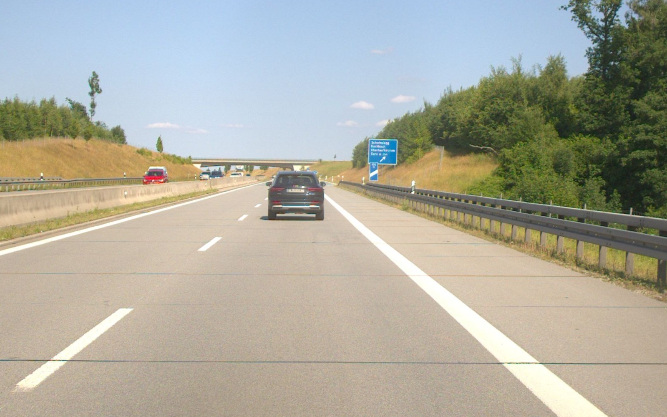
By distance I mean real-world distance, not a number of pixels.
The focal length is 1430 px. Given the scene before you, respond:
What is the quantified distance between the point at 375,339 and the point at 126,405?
162 inches

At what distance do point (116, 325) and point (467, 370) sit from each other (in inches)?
169

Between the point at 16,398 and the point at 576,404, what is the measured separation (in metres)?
3.76

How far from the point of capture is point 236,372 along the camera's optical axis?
10.9m

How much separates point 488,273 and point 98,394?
12.6 metres

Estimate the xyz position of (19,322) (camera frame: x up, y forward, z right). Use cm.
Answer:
(-113, 1428, -314)

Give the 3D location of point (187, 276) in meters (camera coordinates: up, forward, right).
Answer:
(-0.98, 20.73, -2.11)

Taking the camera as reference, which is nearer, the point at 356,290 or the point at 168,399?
the point at 168,399

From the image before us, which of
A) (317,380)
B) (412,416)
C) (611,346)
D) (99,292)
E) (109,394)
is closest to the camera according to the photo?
(412,416)

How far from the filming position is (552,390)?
33.5 ft

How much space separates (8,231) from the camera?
3113 cm

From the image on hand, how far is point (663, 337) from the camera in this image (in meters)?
13.6

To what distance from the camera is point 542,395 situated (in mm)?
9901

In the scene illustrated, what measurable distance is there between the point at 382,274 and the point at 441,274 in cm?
90

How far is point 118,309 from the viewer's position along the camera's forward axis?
15758 millimetres

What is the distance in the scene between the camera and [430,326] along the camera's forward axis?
14.3 metres

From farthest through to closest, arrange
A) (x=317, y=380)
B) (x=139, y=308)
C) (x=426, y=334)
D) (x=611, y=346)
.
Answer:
(x=139, y=308) > (x=426, y=334) > (x=611, y=346) > (x=317, y=380)

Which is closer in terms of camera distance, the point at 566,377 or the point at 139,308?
the point at 566,377

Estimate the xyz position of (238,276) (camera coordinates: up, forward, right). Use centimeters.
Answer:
(-98, 2084, -139)

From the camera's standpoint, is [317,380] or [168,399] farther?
[317,380]

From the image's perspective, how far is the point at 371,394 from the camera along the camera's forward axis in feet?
32.1

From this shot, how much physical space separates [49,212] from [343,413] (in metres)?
31.3

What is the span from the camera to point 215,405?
9382 millimetres
